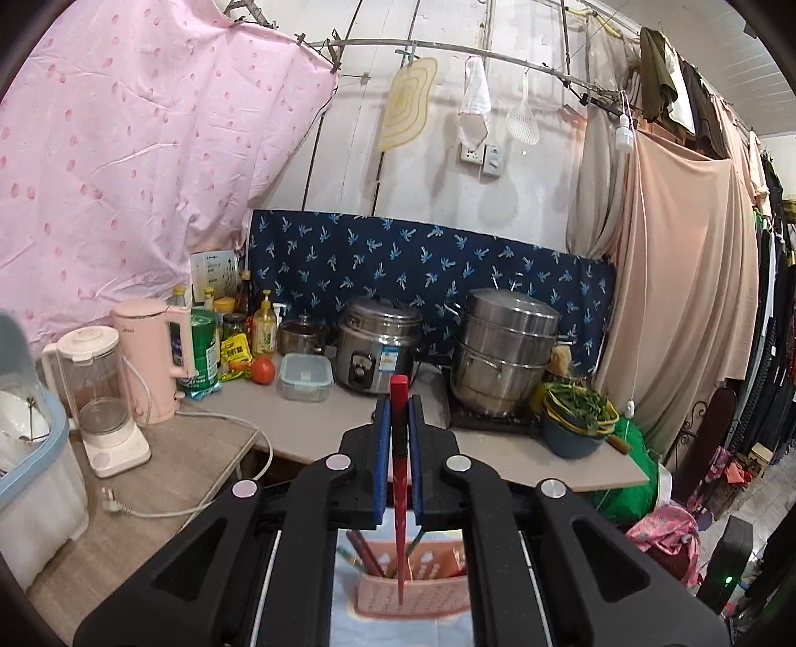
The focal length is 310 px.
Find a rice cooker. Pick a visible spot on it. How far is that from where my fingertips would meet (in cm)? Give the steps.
Where the fingertips would meet: at (398, 402), depth: about 13.1 cm
Rice cooker: at (379, 331), depth: about 83.8 cm
Ahead = object depth - fingertip depth = 83.8 - 13.1 = 70.7 cm
Right of the fingertips: about -5.2 cm
Down from the fingertips: about -1.2 cm
Straight-line distance = sqrt(ahead^2 + right^2 + down^2) = sqrt(70.7^2 + (-5.2)^2 + (-1.2)^2) = 70.9 cm
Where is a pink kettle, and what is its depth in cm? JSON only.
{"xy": [142, 322], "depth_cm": 43.3}
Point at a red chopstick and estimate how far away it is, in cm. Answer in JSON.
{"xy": [399, 382], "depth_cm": 11.1}
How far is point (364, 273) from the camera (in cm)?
108.5
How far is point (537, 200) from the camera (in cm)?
109.6
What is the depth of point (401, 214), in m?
1.133
